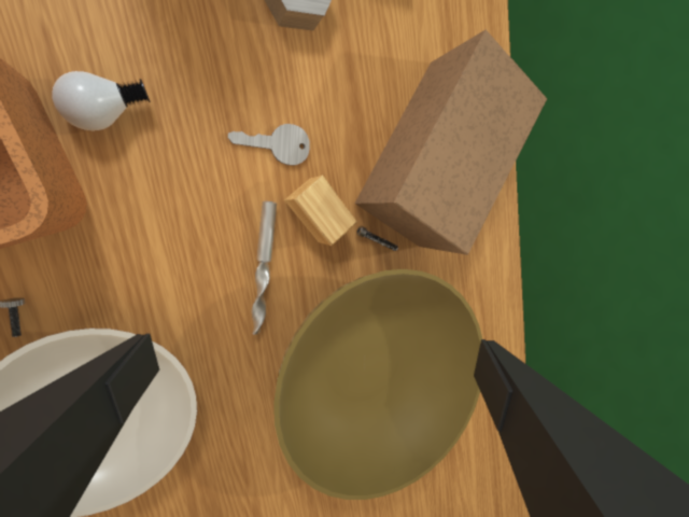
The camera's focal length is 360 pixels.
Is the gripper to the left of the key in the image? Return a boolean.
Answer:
false
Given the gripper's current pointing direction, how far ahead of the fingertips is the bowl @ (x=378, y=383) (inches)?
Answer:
Roughly 4.6 in.
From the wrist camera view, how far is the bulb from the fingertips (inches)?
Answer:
About 6.3 in straight-line.
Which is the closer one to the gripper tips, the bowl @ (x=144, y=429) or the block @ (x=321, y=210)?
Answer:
Should be the block.
